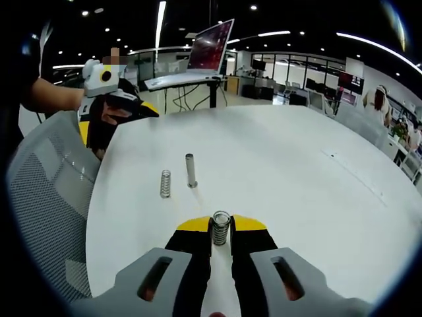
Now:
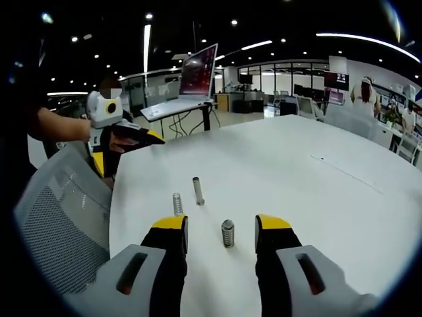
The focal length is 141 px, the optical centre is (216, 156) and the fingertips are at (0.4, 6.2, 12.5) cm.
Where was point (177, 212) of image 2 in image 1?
[163, 193]
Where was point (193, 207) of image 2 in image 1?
[183, 189]
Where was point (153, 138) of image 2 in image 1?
[147, 110]
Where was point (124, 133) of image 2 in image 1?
[118, 103]
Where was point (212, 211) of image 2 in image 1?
[203, 195]
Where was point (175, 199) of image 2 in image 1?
[163, 177]
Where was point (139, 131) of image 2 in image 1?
[133, 102]
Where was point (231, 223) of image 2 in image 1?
[226, 219]
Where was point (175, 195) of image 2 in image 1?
[165, 173]
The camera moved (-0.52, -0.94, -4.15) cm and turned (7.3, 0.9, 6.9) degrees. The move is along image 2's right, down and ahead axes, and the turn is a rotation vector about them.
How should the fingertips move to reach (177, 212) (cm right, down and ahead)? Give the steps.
Same point in image 1: (163, 193)
Lens distortion: small
With the camera's turn undone = (163, 193) rotated by (-7.3, -0.9, -6.9) degrees = (164, 220)
Parallax in x = 164 - 177 = -13 px
Pixels from centre = 164 - 216 = -52 px
Depth = (focal length · move right - pixels from centre · move ahead) / parallax = (141 · (-0.52) - (-52) · (-4.15)) / (-13) = (-73.32 - 215.8) / (-13) = -289.12 / (-13) = 22.2 cm
Right of the camera ≈ -6.8 cm
Down from the camera ≈ 9.7 cm
From the fingertips = (right, down, depth) - fingertips = (-6.8, 9.7, 22.2) - (0.4, 6.2, 12.5) = (-7.2, 3.5, 9.7) cm
Would closing now pinch that exact spot? no
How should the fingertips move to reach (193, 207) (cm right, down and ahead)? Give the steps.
Same point in image 1: (183, 189)
Lens distortion: small
With the camera's turn undone = (183, 189) rotated by (-7.3, -0.9, -6.9) degrees = (185, 213)
Parallax in x = 185 - 193 = -8 px, too small to triangulate
Estimated depth ≈ 24.8 cm
Right of the camera ≈ -4.3 cm
Down from the camera ≈ 9.6 cm
From the fingertips = (right, down, depth) - fingertips = (-4.3, 9.6, 24.8) - (0.4, 6.2, 12.5) = (-4.7, 3.4, 12.3) cm
Would closing now pinch that exact spot? no
